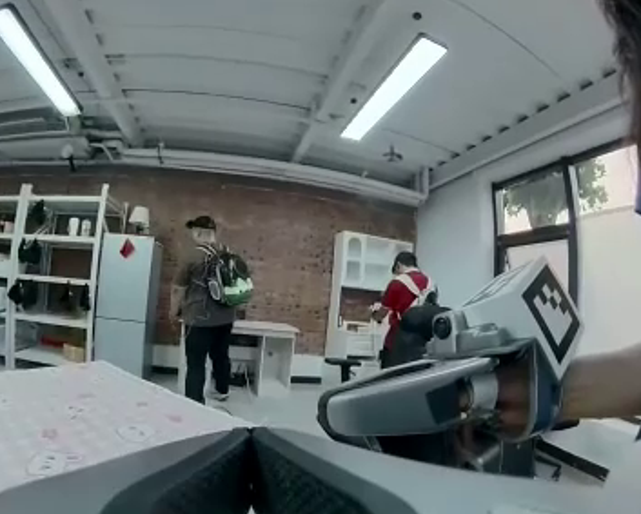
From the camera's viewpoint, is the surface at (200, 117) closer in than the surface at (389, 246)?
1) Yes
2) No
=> 1
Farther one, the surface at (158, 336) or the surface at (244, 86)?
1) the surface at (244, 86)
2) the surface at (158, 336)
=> 2
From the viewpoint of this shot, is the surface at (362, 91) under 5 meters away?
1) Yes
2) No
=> 1
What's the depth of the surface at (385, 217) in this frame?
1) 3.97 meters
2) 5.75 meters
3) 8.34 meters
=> 1
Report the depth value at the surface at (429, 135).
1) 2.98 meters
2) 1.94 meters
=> 1
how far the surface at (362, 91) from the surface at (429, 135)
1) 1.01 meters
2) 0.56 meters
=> 1
